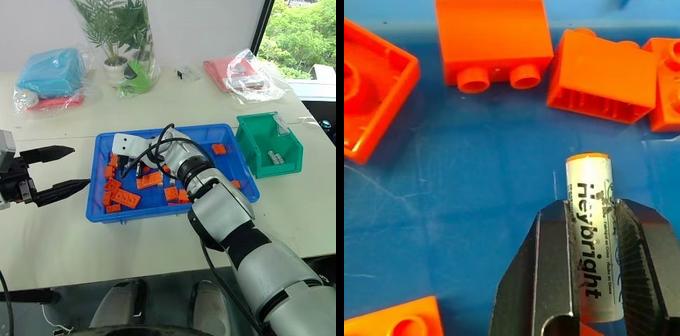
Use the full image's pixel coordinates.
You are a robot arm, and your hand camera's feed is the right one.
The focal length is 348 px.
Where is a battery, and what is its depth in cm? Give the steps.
Location: (593, 234)
Edge pixels: (587, 154), (601, 321)
Apparent span = √((601 − 587)² + (321 − 154)²) = 168 px
Real span ≈ 5.0 cm
Depth = focal length × real span / apparent span = 348 × 5.0 / 168 = 10.4 cm
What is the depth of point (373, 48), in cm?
9.7
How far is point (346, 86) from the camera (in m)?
0.096
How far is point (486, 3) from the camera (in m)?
0.105
